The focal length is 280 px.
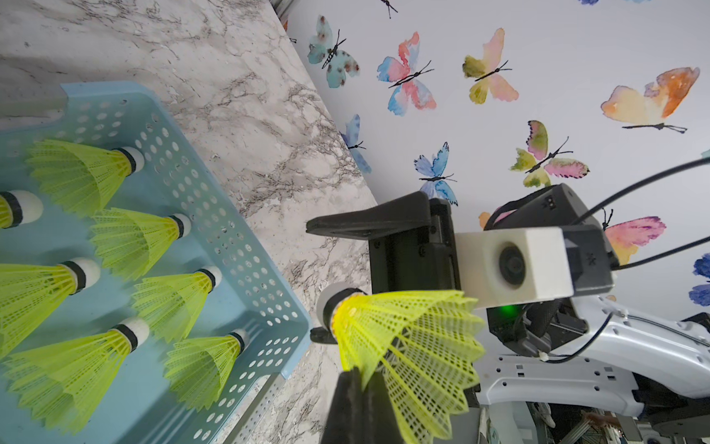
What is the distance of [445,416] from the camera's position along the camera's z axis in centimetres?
10.1

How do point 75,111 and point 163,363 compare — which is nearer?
point 75,111

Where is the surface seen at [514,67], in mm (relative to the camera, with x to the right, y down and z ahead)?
(304, -277, 536)

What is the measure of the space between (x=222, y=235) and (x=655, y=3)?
0.709 metres

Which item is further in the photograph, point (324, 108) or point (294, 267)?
point (324, 108)

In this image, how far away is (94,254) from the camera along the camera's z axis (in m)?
0.261

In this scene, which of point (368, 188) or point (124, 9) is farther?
point (368, 188)

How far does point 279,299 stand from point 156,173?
0.194m

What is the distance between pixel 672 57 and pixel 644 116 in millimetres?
83

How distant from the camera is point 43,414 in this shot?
0.202 meters

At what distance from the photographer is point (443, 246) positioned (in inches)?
6.78

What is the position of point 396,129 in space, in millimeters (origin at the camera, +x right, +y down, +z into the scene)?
(100, -208, 677)

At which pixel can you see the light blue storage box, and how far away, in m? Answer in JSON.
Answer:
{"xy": [254, 264], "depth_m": 0.323}

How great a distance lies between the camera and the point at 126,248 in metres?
0.271

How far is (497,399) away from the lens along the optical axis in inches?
16.23

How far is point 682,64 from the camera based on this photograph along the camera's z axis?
44.2cm

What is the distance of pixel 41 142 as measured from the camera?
23.2 centimetres

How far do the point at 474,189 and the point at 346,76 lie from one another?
39.9 cm
